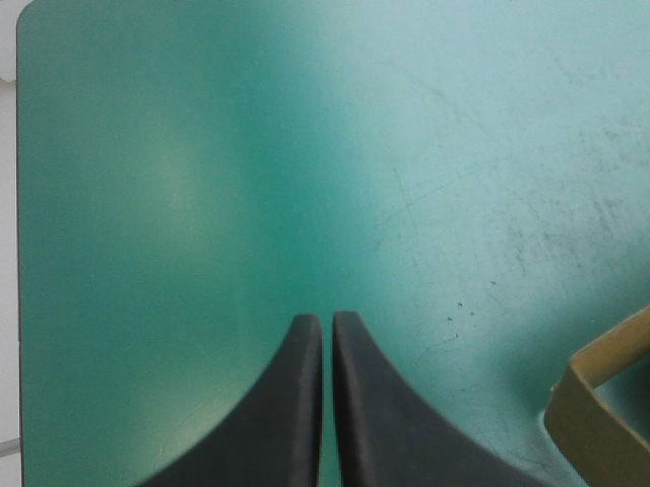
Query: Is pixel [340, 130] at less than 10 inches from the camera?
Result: Nope
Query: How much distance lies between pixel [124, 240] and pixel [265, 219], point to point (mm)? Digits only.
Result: 133
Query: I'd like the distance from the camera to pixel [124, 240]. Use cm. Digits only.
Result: 45.6
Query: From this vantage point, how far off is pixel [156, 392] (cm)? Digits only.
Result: 40.9
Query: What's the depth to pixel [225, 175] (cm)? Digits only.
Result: 45.5
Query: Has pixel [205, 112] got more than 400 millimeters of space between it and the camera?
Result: Yep
